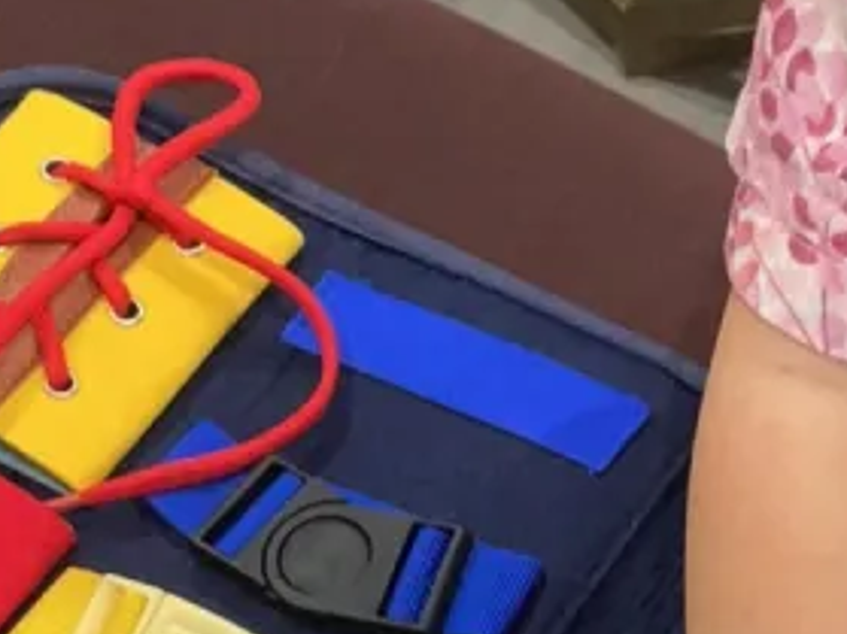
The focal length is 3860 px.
The depth of the red shoelace near x=95, y=259 is 96.4 cm.
Along the camera's viewing axis, the black belt buckle near x=332, y=553 is 93.3 cm out.
The distance between the lens and the surface at x=40, y=377 is 95.6 cm.
Measured point to point, the black belt buckle near x=332, y=553 and the red shoelace near x=95, y=259 are 10.2 cm apart.
From the lens, the surface at x=250, y=544 is about 93.6 cm away.
From where the picture was taken, the surface at x=532, y=389 is about 97.0 cm away.
The surface at x=22, y=177 appears at a camera distance of 98.6 cm.
